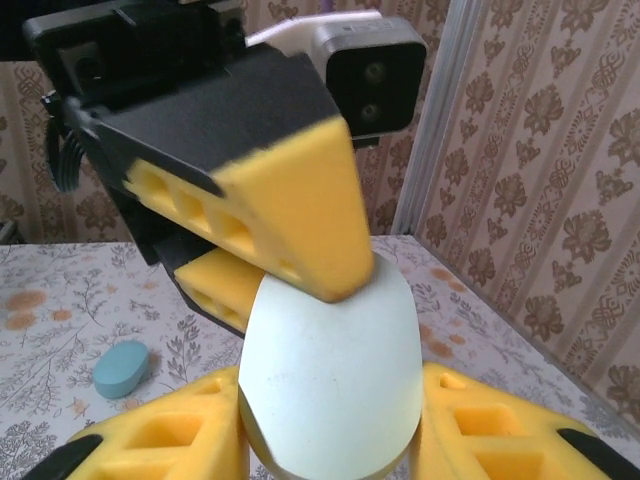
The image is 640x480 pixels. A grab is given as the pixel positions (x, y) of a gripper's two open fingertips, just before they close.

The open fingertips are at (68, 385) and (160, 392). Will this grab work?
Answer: Yes

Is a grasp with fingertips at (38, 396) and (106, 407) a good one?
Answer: No

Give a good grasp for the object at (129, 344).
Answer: [[87, 404], [158, 352]]

